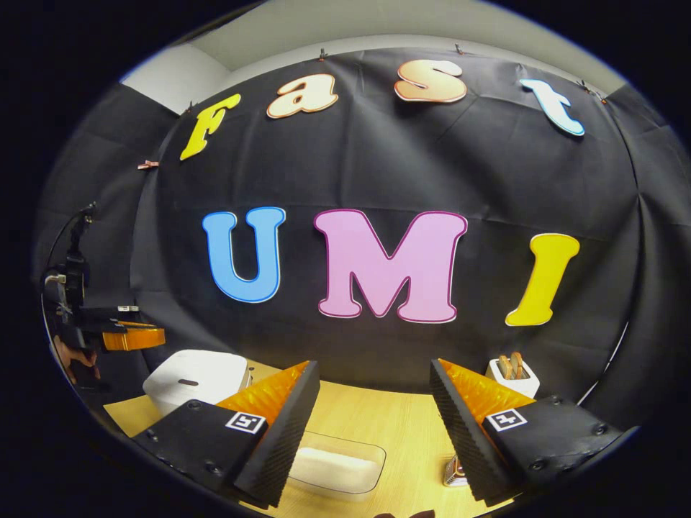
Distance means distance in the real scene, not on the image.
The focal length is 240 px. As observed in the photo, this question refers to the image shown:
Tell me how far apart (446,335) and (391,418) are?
325mm

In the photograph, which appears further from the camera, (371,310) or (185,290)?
(185,290)

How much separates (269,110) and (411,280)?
726 mm

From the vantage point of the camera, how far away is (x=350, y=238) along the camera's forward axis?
1.776 ft

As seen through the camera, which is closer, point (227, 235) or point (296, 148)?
point (296, 148)

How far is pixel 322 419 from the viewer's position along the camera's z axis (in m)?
0.497

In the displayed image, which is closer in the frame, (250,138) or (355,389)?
(250,138)

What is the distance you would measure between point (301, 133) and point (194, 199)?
0.455 metres

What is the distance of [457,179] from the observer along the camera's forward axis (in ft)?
1.525

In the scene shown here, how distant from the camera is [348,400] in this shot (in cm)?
60.7

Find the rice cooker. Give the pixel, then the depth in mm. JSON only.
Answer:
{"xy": [196, 373], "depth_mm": 417}

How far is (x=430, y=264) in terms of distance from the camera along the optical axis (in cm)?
50.7

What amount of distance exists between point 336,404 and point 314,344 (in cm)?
23.7

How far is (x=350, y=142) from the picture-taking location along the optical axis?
0.515 m

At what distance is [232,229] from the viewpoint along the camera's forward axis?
0.630 m

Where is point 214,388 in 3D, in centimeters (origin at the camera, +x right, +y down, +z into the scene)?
(-30.5, 32.1, 37.1)

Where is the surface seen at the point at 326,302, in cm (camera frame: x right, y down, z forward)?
(-5.2, 13.0, 59.5)

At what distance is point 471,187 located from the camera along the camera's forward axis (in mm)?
457

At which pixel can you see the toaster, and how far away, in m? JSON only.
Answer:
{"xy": [513, 373], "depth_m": 0.437}
